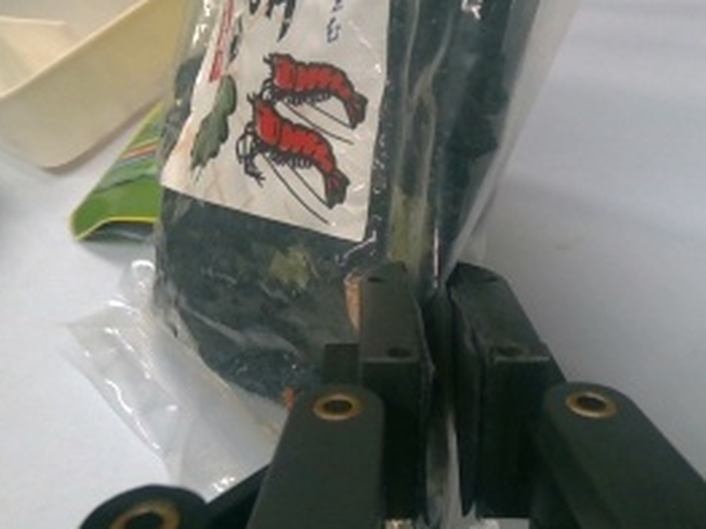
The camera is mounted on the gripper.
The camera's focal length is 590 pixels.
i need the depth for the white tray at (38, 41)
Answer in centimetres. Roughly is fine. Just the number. 39
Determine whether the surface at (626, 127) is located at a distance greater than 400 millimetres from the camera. No.
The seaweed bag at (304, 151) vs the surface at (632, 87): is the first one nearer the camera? Yes.
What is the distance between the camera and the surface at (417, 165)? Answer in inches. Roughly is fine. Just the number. 4
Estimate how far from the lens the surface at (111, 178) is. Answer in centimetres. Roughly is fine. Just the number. 27
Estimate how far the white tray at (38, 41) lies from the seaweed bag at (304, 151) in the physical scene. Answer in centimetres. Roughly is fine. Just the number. 33
